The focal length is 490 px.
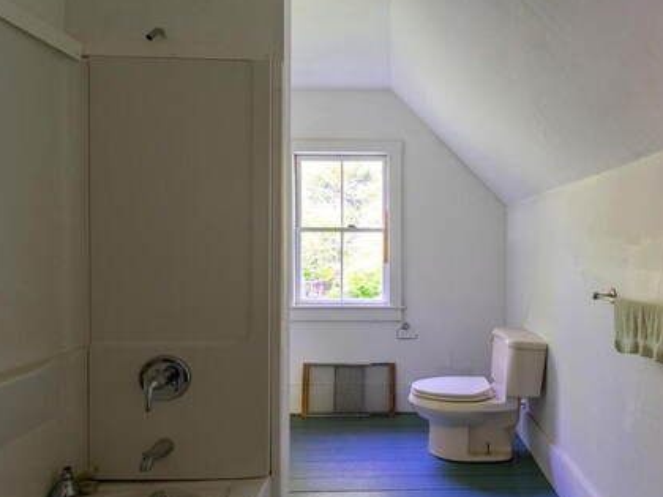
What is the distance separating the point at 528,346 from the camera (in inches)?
97.7

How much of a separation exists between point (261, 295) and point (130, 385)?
541 mm

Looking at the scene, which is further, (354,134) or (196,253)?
(354,134)

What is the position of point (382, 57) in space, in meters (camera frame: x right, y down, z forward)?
(0.30, -1.10, 2.82)

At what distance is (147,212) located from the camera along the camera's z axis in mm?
1798

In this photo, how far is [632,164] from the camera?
1.56 meters

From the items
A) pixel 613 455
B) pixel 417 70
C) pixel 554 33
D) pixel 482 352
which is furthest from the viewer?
pixel 482 352

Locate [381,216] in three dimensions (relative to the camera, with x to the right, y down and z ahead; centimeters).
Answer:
(37, -23, 351)

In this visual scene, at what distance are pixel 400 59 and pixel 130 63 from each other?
1.46 metres

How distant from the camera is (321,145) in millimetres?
3472

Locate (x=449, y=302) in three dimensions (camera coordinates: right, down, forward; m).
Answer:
(0.83, 0.38, 3.37)

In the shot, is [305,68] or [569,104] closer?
[569,104]

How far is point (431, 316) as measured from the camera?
133 inches

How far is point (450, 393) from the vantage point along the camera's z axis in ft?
8.37

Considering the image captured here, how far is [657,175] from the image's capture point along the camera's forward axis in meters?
1.41

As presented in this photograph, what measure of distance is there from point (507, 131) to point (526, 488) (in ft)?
5.72

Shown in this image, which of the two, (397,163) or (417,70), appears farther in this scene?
(397,163)

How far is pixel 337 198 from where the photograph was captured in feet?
11.7

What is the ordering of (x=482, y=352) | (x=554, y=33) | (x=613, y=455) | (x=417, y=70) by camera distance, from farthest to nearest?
(x=482, y=352)
(x=417, y=70)
(x=613, y=455)
(x=554, y=33)

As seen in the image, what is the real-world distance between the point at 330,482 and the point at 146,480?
1.01 m

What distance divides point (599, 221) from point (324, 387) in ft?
7.36

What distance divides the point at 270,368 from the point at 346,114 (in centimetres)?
219

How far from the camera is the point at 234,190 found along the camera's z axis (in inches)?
70.1
